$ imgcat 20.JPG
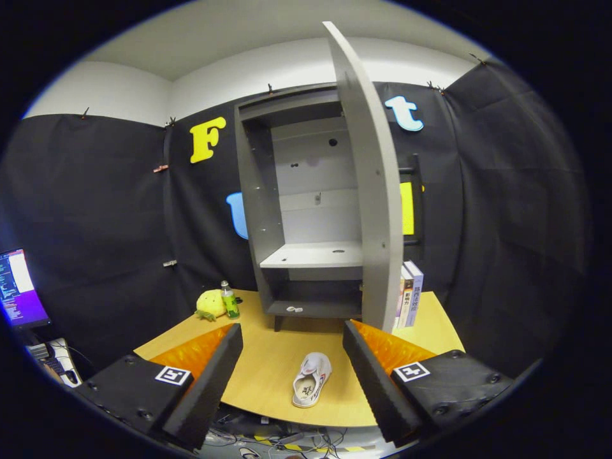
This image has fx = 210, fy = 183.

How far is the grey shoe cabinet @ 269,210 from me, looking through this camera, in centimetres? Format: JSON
{"value_cm": 73.7}
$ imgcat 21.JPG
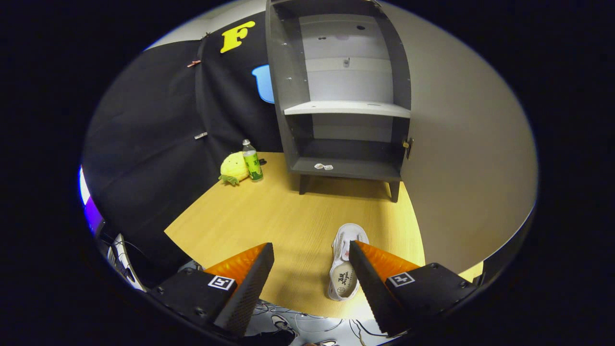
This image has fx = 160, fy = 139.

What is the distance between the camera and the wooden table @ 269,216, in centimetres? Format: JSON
{"value_cm": 47.6}
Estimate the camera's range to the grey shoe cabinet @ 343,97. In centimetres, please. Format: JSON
{"value_cm": 53.6}
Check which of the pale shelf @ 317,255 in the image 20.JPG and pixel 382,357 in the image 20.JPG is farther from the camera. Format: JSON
{"value": "pale shelf @ 317,255 in the image 20.JPG"}
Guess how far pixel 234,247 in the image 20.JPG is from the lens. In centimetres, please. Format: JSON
{"value_cm": 107.0}
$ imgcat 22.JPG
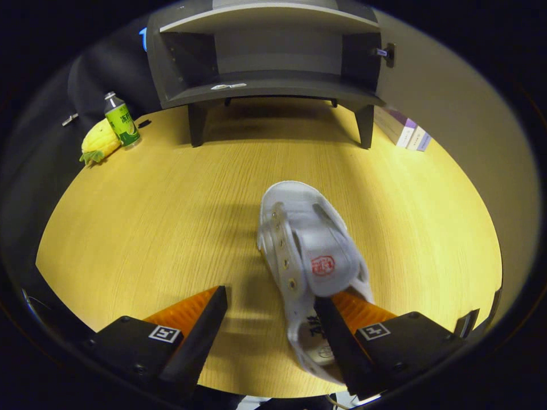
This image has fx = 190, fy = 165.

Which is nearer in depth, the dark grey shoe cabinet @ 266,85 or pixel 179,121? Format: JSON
{"value": "dark grey shoe cabinet @ 266,85"}
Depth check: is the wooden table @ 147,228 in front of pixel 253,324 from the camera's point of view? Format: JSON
{"value": false}
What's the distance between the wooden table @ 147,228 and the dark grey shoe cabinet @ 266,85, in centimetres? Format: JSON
{"value_cm": 29.0}
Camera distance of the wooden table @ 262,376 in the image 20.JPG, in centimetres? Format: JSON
{"value_cm": 44.5}
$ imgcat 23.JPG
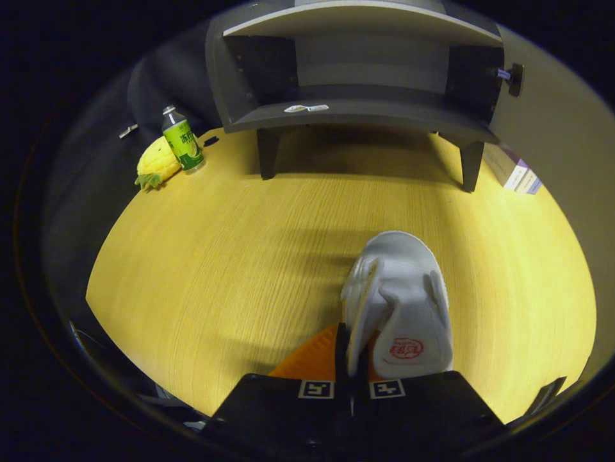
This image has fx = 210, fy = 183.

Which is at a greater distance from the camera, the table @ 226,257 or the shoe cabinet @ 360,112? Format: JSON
{"value": "table"}
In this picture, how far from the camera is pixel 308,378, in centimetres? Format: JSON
{"value_cm": 7.5}
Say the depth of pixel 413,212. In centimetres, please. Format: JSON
{"value_cm": 24.1}
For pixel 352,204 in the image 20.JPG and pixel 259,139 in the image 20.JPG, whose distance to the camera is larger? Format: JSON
{"value": "pixel 352,204 in the image 20.JPG"}
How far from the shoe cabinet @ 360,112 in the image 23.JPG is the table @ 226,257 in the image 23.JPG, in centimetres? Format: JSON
{"value_cm": 24.8}
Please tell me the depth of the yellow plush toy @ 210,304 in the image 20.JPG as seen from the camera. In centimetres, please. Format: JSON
{"value_cm": 76.8}
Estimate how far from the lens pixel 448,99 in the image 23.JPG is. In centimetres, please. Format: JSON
{"value_cm": 24.4}
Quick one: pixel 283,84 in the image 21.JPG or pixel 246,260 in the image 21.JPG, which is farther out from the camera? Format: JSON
{"value": "pixel 283,84 in the image 21.JPG"}
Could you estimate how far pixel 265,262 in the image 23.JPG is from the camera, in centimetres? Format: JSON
{"value_cm": 23.6}
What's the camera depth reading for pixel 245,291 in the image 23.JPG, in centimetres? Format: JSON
{"value_cm": 21.8}
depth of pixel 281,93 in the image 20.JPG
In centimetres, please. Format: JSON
{"value_cm": 49.4}
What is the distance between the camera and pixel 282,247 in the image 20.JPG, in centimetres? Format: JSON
{"value_cm": 82.6}
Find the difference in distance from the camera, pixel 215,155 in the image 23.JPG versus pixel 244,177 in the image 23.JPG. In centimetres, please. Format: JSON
{"value_cm": 10.5}
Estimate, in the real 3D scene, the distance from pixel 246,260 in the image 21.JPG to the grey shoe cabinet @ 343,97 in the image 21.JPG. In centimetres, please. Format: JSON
{"value_cm": 65.0}
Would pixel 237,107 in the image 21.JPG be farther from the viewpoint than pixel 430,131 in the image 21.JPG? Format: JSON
{"value": true}
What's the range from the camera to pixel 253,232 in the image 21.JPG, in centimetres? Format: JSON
{"value_cm": 42.1}
